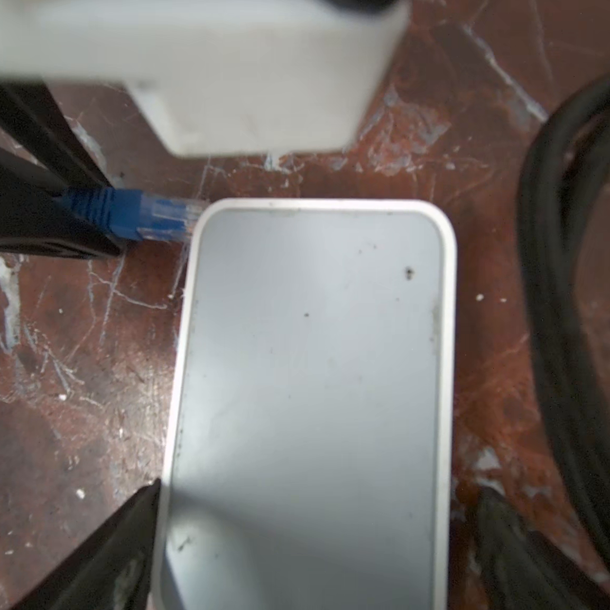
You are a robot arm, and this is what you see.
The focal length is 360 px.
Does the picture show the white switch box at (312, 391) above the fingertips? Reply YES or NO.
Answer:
YES.
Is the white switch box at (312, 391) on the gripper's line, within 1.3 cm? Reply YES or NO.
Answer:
NO
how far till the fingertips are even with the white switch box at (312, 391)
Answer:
I'd say 0.9 cm.
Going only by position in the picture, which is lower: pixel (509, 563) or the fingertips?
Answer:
In the picture, pixel (509, 563) appears lower than the fingertips.
